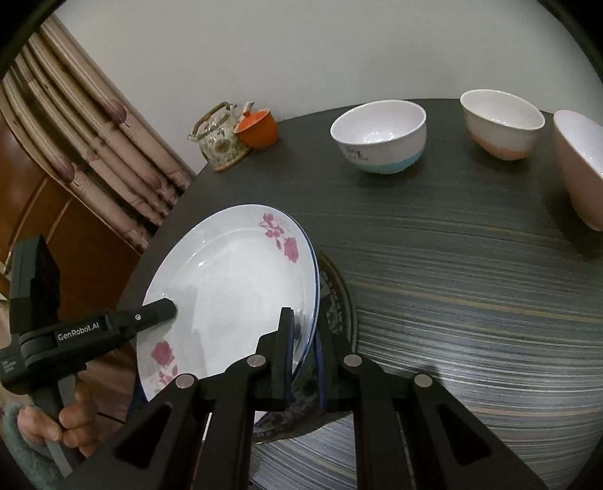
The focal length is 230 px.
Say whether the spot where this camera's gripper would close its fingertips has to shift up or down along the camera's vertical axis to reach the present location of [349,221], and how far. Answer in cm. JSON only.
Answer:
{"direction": "up", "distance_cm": 7.0}

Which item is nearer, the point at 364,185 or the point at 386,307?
the point at 386,307

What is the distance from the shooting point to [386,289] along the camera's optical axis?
17.2cm

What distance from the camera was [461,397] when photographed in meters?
0.102

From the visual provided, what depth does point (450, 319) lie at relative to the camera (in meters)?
0.135

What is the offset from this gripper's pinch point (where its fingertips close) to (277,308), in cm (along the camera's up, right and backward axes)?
(0.4, -1.4, -0.7)

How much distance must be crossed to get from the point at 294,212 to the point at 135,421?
0.256 metres

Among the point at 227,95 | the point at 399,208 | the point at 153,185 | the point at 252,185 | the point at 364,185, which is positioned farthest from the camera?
the point at 153,185

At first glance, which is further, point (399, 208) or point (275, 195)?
point (275, 195)

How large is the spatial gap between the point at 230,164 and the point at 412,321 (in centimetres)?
44.6

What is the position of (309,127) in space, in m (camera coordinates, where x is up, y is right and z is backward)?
(0.242, 0.020, -0.394)

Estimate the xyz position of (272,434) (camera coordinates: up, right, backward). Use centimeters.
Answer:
(-12.6, -1.9, -12.6)

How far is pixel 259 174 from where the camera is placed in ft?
1.212

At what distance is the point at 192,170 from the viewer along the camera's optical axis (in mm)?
846

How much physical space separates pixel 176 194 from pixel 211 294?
2.806ft

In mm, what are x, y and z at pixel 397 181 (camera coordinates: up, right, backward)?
(80, 108, -227)

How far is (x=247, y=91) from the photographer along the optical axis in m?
0.436

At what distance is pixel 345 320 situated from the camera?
15.3 centimetres

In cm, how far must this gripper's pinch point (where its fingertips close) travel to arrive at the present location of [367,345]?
6.3

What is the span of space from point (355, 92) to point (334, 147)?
0.530 feet

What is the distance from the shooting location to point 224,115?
40.9 centimetres

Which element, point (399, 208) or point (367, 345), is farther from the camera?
point (399, 208)

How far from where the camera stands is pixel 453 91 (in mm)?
250

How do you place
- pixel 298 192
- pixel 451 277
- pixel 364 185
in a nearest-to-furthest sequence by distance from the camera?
pixel 451 277
pixel 364 185
pixel 298 192

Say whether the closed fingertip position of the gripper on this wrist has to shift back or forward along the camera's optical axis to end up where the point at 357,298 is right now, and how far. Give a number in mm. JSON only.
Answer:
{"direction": "forward", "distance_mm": 50}

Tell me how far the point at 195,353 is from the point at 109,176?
853 mm

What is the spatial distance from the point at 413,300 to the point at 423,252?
0.141ft
